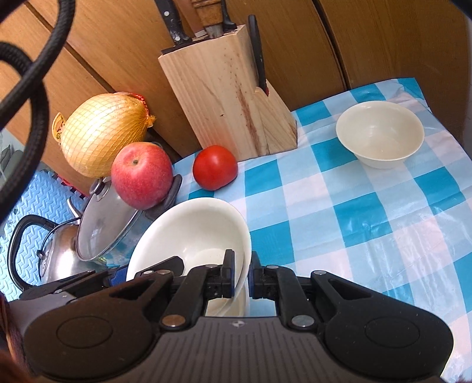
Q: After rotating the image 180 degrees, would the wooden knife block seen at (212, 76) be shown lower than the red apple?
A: yes
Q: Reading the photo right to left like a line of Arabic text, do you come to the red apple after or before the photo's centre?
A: after
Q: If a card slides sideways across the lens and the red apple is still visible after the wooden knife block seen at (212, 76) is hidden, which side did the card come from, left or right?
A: right
